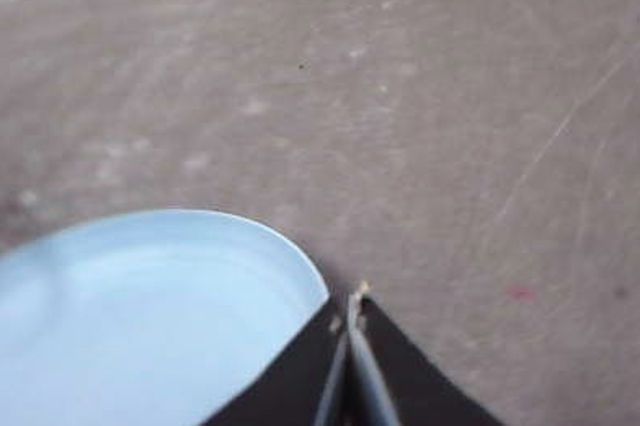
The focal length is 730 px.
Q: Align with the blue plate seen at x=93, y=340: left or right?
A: left
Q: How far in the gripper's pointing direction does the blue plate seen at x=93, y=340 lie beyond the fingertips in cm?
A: 15.6 cm
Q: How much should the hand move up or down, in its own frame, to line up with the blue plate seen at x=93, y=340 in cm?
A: 11.1 cm down
